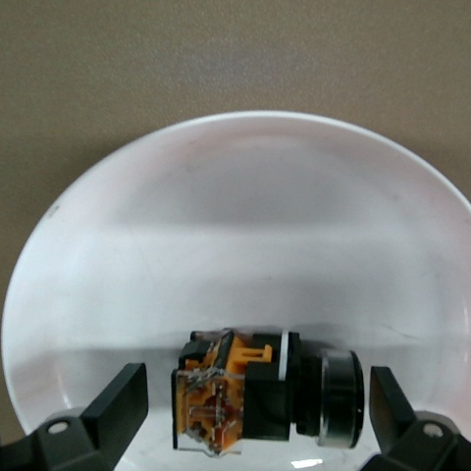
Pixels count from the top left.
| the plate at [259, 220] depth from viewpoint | 5.5 inches |
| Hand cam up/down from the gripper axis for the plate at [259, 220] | Up |
